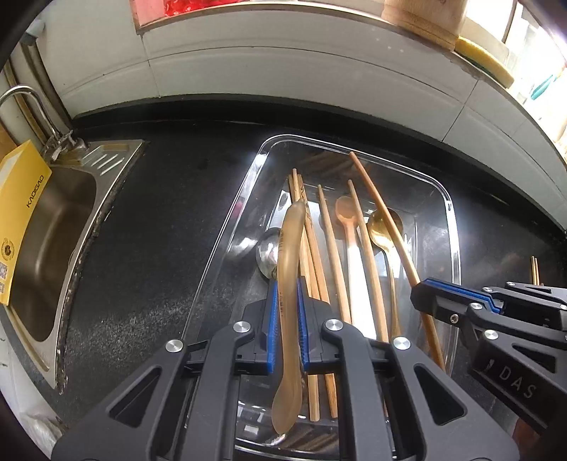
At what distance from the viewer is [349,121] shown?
0.825 ft

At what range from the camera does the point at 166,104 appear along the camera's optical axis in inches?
10.53

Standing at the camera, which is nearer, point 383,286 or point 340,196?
point 383,286

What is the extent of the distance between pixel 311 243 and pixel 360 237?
0.051 metres

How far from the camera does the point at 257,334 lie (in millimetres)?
78

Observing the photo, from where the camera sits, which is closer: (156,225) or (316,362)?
(316,362)

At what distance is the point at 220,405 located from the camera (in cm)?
4.3

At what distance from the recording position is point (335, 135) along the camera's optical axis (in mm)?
275

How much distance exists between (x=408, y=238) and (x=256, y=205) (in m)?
0.164

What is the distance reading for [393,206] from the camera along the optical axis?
0.224 metres

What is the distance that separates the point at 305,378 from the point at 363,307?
7.7 cm

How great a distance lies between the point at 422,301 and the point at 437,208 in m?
0.132

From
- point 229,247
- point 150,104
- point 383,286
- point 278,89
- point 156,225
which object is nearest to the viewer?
point 229,247

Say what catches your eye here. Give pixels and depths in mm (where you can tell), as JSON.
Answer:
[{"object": "yellow box", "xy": [21, 220]}, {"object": "translucent amber spoon", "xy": [289, 284], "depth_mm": 119}, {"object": "clear tray", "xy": [450, 220]}, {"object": "yellow sponge", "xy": [486, 60]}, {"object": "steel sink", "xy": [53, 227]}]

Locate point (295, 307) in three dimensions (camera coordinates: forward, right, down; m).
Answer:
(0.114, 0.006, 0.042)

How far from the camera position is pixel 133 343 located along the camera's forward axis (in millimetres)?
152

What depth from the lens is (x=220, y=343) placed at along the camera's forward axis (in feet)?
0.227

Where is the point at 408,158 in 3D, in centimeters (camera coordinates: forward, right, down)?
(26.8, 18.1, -10.5)
